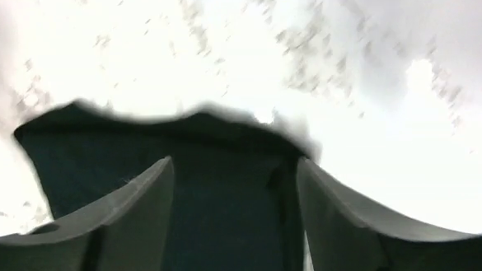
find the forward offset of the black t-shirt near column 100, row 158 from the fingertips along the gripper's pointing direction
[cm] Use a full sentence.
Along the tool axis, the black t-shirt near column 100, row 158 sits beyond the tool tip by 7.3 centimeters.

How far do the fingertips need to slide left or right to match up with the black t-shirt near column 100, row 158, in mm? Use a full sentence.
With respect to the gripper tips, the lateral displacement of the black t-shirt near column 100, row 158 is 115 millimeters to the left.

